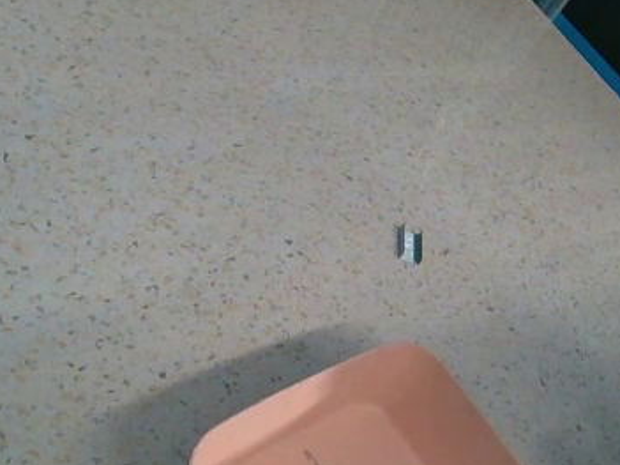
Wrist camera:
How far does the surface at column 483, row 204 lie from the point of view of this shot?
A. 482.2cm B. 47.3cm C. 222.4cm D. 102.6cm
B. 47.3cm
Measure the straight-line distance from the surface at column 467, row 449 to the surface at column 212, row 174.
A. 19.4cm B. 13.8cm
A. 19.4cm
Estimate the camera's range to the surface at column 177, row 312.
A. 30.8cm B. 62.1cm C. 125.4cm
A. 30.8cm
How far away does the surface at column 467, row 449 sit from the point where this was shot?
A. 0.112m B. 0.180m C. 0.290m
C. 0.290m
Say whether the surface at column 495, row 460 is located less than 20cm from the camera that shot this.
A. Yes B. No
B. No
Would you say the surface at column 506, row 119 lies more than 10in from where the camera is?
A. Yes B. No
A. Yes
